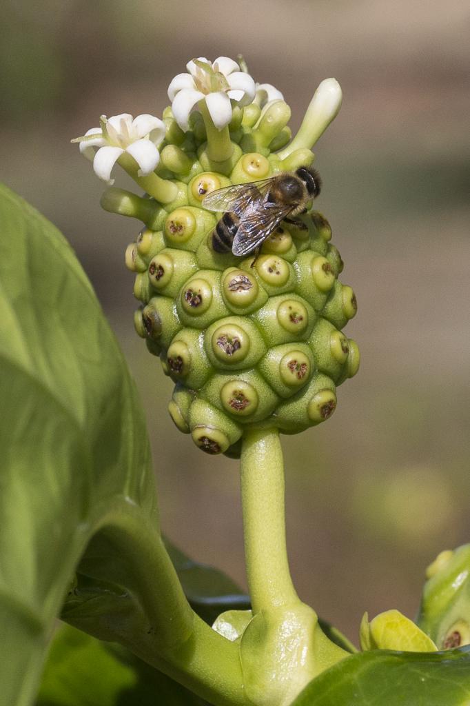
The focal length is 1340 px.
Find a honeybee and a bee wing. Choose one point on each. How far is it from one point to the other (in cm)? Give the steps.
Honeybee: at (259, 209), depth ≈ 15.2 cm
Bee wing: at (236, 196), depth ≈ 15.0 cm
Difference across the image ≈ 0.3 cm
Depth difference = 15.2 − 15.0 = 0.2 cm
Straight-line distance = √(difference across the image² + depth difference²) = √(0.3² + 0.2²) = 0.4 cm
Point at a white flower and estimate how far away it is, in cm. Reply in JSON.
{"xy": [122, 142], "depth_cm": 14.7}
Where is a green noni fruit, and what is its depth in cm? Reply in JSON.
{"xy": [230, 297], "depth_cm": 14.3}
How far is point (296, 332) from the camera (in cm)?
14.4
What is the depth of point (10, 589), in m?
0.105
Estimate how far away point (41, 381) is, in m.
0.113
